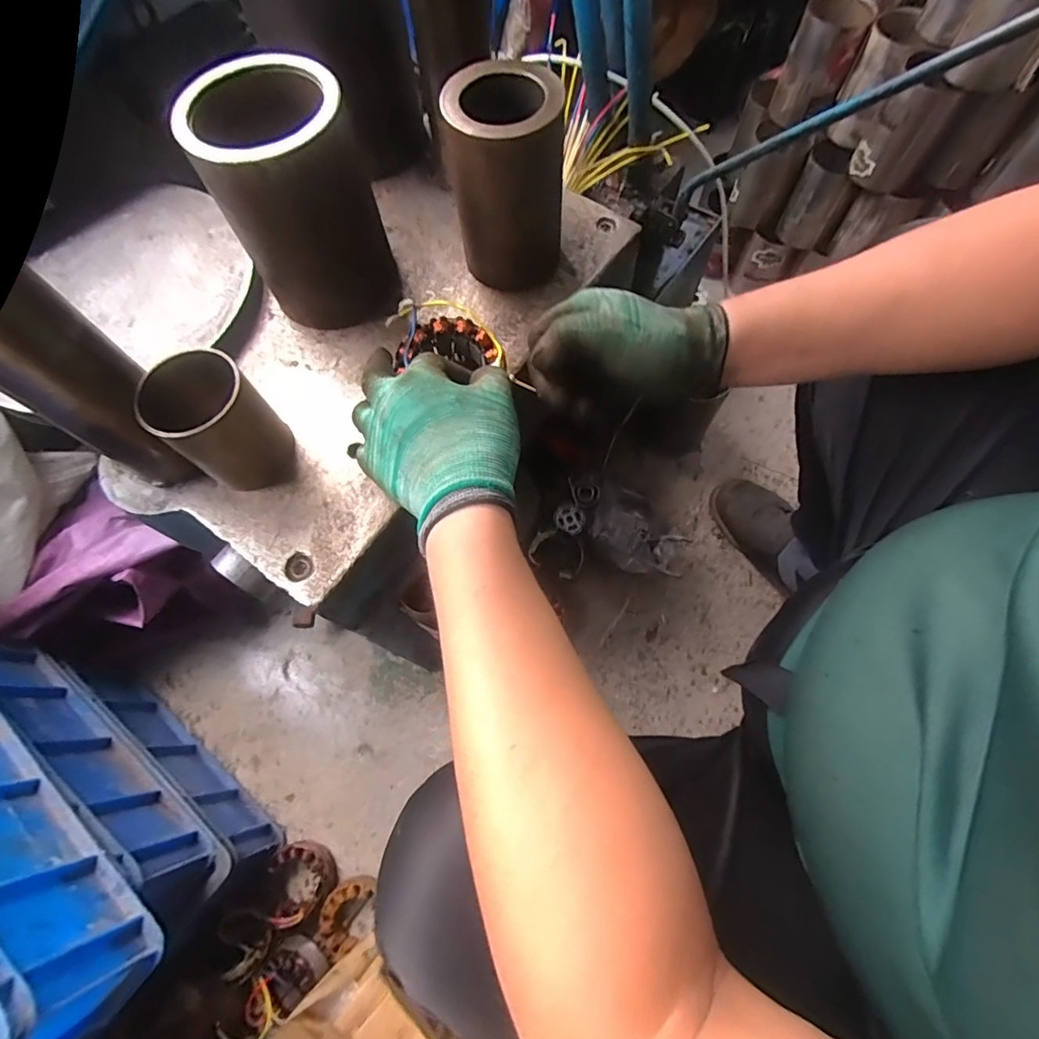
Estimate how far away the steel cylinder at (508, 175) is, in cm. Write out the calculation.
Edges: (500, 59), (500, 291)
Actual span: about 19.1 cm
Apparent span = 291 - 59 = 232 px
Focal length: about 520 px
Depth = focal length * actual span / apparent span = 520 * 19.1 / 232 = 42.8 cm
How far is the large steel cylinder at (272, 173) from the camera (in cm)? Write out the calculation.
Edges: (222, 62), (381, 316)
Actual span: about 24.0 cm
Apparent span = sqrt((381 - 222)^2 + (316 - 62)^2) = 300 px
Depth = focal length * actual span / apparent span = 520 * 24.0 / 300 = 41.6 cm
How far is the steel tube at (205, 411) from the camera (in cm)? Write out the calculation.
Edges: (148, 371), (293, 477)
Actual span: about 13.2 cm
Apparent span = sqrt((293 - 148)^2 + (477 - 371)^2) = 180 px
Depth = focal length * actual span / apparent span = 520 * 13.2 / 180 = 38.1 cm
